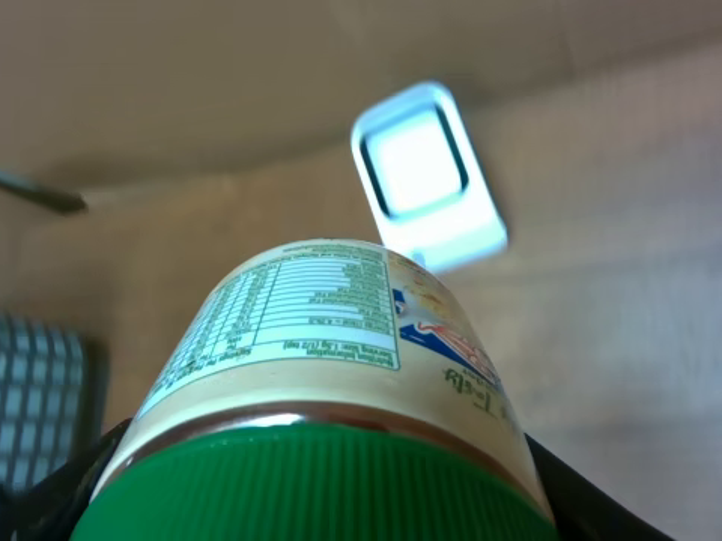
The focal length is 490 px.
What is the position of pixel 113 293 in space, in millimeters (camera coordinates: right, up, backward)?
(-344, -32, -653)

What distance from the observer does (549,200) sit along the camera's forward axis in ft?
1.326

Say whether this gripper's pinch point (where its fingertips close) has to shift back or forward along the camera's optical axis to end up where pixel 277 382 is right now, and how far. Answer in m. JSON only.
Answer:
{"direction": "back", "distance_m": 0.031}

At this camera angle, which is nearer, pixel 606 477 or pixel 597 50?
pixel 606 477

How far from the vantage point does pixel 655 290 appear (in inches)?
13.89

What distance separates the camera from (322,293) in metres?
0.083

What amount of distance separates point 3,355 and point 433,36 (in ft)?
1.736

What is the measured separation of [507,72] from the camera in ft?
1.338

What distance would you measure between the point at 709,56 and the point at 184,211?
1.817 feet

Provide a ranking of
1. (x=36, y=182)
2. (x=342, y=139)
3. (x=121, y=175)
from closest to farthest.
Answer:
(x=342, y=139), (x=121, y=175), (x=36, y=182)

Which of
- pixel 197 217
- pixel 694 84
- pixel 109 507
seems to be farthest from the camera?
pixel 197 217

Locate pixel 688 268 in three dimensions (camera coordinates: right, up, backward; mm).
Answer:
(222, 2, -347)

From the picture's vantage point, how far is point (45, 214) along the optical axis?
0.834m

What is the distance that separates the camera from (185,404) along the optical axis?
0.218ft

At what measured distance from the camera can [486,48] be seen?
38.2 cm

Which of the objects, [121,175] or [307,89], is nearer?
[307,89]

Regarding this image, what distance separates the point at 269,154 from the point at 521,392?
15.03 inches

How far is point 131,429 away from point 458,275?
370 mm

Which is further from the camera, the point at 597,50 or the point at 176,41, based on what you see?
the point at 176,41

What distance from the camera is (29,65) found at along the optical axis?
1.509 feet

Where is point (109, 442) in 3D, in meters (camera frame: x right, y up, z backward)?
(-0.042, -0.029, -0.078)

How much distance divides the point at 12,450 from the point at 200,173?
383mm

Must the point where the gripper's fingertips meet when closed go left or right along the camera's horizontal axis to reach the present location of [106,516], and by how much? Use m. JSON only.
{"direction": "left", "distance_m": 0.024}

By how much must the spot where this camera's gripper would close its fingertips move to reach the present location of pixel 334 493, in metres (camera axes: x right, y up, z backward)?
(0.004, 0.010, 0.041)

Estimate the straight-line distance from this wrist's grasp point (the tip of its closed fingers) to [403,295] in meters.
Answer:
0.034

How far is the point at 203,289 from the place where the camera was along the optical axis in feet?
1.866

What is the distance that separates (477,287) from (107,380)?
0.486 m
